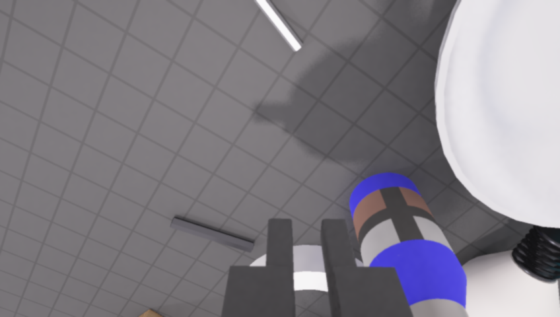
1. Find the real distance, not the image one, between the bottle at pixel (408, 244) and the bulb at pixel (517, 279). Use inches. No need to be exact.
4
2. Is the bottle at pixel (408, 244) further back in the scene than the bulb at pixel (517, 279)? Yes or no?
no
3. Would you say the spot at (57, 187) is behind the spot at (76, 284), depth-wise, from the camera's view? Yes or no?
no
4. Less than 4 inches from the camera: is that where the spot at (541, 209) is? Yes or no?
no
